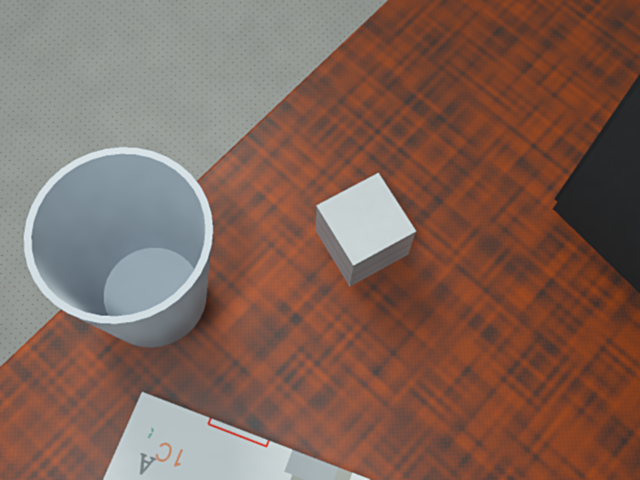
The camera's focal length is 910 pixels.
I need to know if the block @ 364,229 is closer than 0.9 metres to the camera. yes
Which of these two is further from the camera: the point at 194,43, the cup @ 123,244? That would be the point at 194,43.
What distance is there between the cup @ 123,244 and the point at 194,43? It comes to 1.150 metres.
Less than 0.2 metres between the lens and the point at 183,291? no
